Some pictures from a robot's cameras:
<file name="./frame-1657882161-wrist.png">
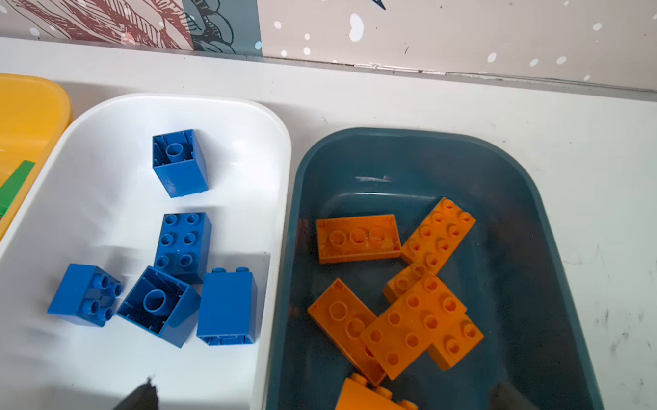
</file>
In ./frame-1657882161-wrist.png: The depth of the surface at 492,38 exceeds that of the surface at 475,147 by one hundred thirty-five millimetres.
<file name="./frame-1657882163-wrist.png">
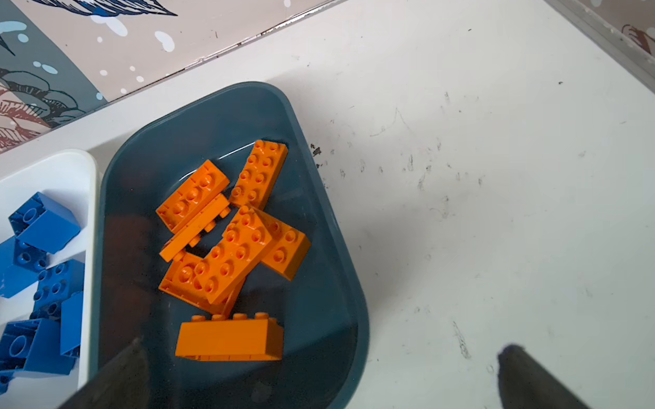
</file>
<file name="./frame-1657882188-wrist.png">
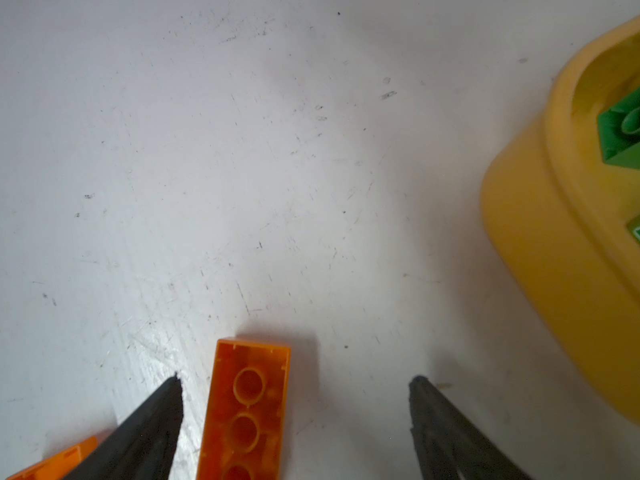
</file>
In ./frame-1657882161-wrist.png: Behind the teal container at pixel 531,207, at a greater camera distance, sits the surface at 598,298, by thirty-six millimetres.
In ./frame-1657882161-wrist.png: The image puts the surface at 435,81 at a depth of three hundred seventy-six millimetres.
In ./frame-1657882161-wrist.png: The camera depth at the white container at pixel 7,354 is one hundred eighty-nine millimetres.
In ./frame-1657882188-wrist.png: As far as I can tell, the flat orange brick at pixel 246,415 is one hundred seven millimetres from the camera.
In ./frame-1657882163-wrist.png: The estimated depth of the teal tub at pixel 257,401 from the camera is two hundred forty-nine millimetres.
